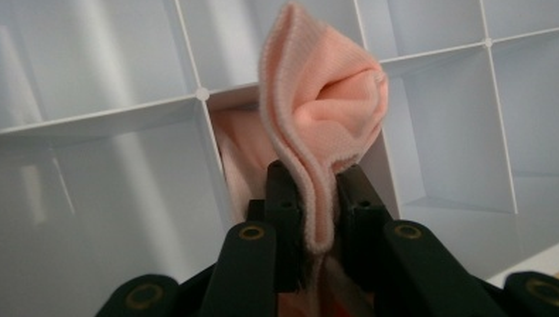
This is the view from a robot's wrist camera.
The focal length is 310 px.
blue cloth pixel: Blue cloth not visible
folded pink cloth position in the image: x=324, y=112
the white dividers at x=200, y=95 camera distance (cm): 9.1
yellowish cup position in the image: Yellowish cup not visible
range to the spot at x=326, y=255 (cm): 8.0
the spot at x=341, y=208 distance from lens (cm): 8.0
